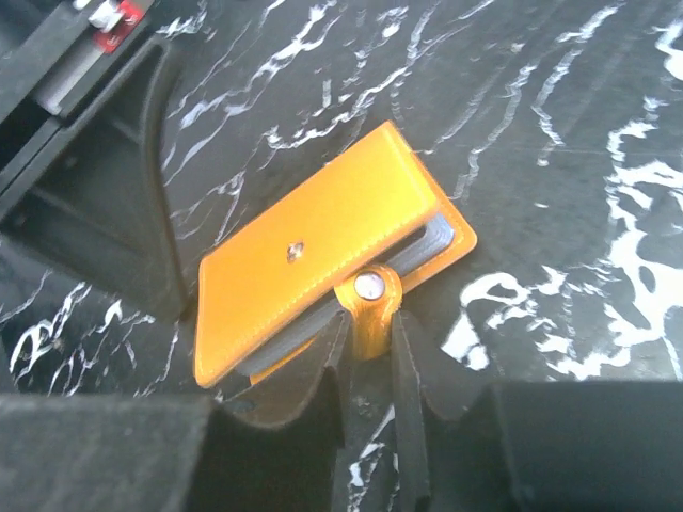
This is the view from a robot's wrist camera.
Q: Could you estimate how far the spot at (399, 275) is from the camera, in cm?
A: 16.4 cm.
Q: 8 cm — is the spot at (591, 44) closer than that to the camera? Yes or no?
A: No.
Q: For this image, determine the depth of the spot at (548, 354). Report lengths in cm.
A: 14.4 cm.
